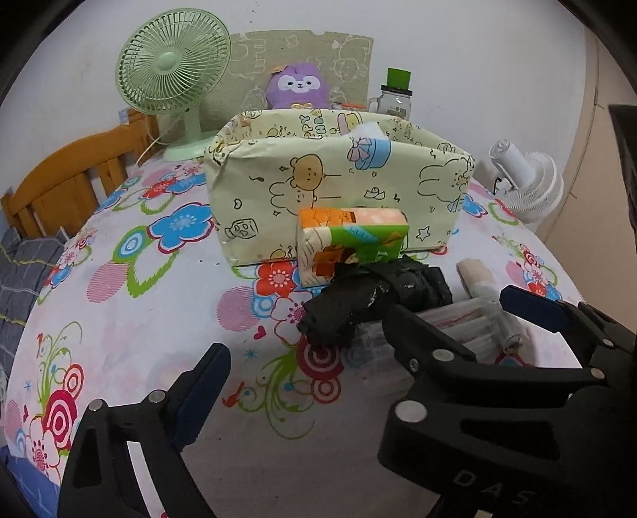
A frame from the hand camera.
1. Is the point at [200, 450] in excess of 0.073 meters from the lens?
yes
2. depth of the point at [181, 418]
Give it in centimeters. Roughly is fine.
~6 centimeters
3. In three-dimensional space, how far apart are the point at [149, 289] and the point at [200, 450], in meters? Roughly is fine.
~0.14 meters
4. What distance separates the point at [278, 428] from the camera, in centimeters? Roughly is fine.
~11 centimeters
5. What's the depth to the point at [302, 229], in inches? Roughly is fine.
~6 inches
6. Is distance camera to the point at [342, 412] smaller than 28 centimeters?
yes
